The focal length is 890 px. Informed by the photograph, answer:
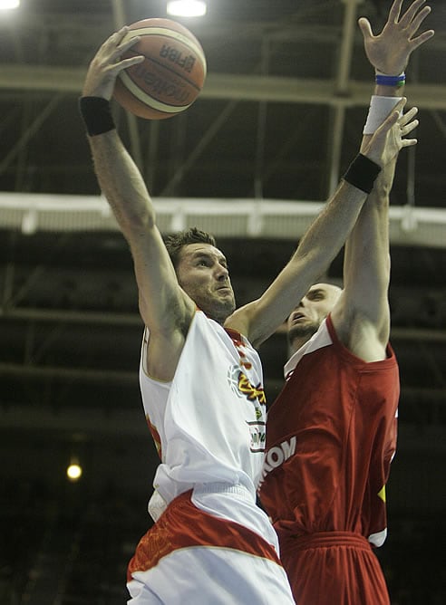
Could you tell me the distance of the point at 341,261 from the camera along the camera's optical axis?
16.9 metres

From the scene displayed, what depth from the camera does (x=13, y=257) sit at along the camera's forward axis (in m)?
17.0

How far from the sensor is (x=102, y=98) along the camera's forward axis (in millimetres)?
3475

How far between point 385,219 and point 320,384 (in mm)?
846

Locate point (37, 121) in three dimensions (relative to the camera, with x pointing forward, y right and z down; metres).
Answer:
(13.22, -2.76, -2.69)

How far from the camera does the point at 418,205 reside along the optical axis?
16891mm

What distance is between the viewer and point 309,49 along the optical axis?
1354cm

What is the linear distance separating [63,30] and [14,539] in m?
12.8

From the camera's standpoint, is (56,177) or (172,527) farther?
(56,177)

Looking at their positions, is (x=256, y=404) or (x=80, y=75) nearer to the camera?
(x=256, y=404)

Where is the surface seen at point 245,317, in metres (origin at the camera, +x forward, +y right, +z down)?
(4.31, 0.11, 0.07)

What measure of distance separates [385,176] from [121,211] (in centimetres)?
145

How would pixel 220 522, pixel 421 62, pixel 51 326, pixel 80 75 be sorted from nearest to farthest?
pixel 220 522
pixel 80 75
pixel 421 62
pixel 51 326

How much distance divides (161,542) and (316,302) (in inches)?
73.0

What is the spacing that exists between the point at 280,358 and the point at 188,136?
6575 millimetres

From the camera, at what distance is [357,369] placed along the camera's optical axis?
4062mm

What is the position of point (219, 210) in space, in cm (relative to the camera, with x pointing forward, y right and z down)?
(1168, -4, -121)

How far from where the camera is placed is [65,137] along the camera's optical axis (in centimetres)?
1609

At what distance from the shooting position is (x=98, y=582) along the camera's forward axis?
61.6 ft

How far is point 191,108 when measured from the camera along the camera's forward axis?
15094 mm

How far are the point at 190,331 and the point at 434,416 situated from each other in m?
19.0

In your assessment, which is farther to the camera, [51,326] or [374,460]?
[51,326]

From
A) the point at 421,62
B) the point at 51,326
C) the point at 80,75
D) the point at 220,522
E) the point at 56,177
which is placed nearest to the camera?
the point at 220,522
